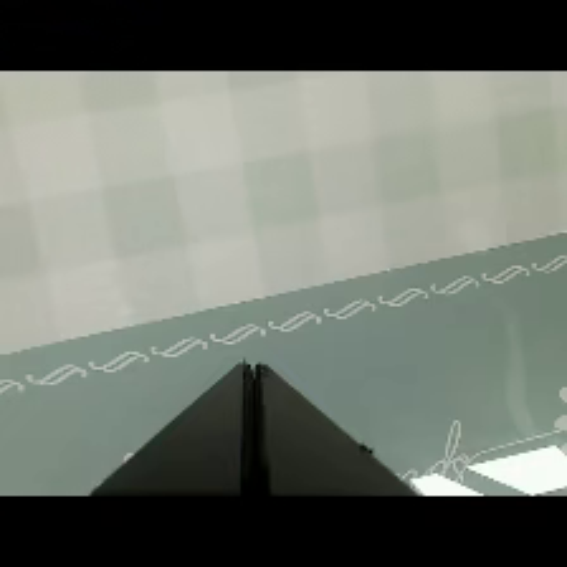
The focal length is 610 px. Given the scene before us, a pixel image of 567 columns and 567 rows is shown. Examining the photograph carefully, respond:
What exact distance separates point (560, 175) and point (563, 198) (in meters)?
0.01

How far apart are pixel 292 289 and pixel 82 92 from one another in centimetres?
15.9

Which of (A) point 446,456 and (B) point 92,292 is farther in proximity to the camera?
(A) point 446,456

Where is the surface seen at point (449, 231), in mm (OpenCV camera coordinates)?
(115, -39, 378)

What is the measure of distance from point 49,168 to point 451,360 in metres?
0.27

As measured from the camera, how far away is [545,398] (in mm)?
410

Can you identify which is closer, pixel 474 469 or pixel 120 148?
pixel 120 148

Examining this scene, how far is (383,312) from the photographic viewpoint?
37.7 cm

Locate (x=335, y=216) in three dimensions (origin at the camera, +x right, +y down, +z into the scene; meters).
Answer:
(0.042, -0.046, 0.361)

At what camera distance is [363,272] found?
14.60 inches

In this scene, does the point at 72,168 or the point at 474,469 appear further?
the point at 474,469

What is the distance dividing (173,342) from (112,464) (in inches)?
3.15

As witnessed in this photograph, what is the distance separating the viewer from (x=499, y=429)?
40.6 cm

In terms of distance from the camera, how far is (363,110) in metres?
0.35

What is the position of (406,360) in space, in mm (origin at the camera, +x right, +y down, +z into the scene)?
(90, 43, 385)

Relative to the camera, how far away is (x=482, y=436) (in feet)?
1.33

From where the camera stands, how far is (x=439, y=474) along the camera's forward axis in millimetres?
402

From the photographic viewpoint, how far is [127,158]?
332mm

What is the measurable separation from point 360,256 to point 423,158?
0.07 meters

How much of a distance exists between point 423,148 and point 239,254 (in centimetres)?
12.9

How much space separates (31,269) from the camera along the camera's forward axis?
0.33 metres
